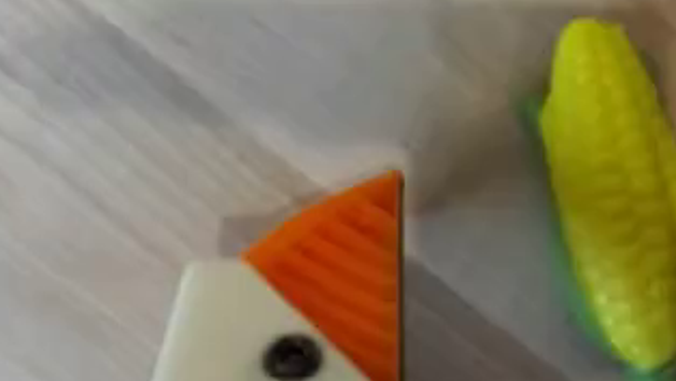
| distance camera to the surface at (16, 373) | 20.9 cm |
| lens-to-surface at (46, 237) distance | 20.8 cm |
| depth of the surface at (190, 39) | 20.5 cm |
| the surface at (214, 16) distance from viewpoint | 20.5 cm |
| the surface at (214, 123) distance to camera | 20.6 cm |
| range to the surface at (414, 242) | 20.8 cm |
